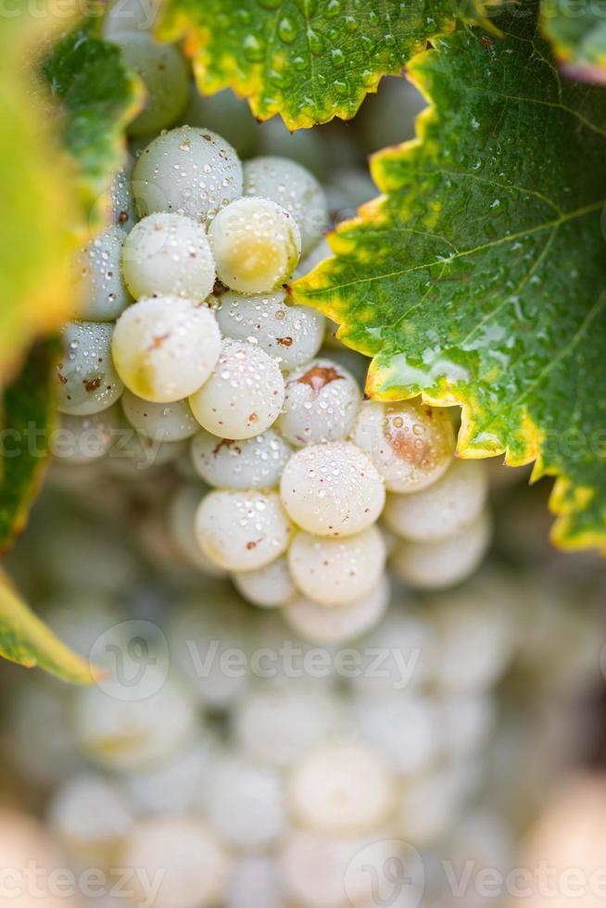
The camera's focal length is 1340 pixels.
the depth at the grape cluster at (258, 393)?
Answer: About 15.5 centimeters.
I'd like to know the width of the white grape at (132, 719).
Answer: Probably around 1.5 centimeters.
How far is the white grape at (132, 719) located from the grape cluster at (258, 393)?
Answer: Approximately 6.0 centimeters.
